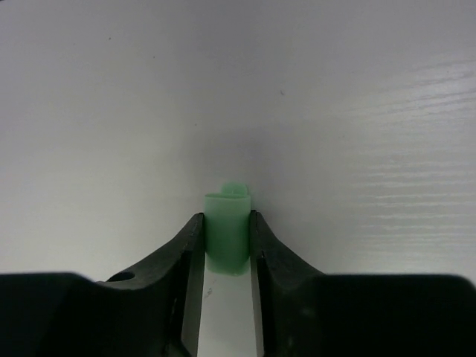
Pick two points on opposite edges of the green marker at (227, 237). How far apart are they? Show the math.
Physical size ≈ 4.5 cm
Endpoints: (227, 183), (227, 274)
Size in pixels = 274 - 183 = 91 px
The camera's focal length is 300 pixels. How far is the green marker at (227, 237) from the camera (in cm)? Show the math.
Depth = focal length * physical size / size in pixels = 300 * 4.5 / 91 = 14.8 cm
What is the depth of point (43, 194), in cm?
19.5
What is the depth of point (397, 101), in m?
0.127
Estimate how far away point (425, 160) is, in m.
0.127
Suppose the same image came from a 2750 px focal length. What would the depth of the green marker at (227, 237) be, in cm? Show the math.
Depth = focal length * physical size / size in pixels = 2750 * 4.5 / 91 = 136.0 cm
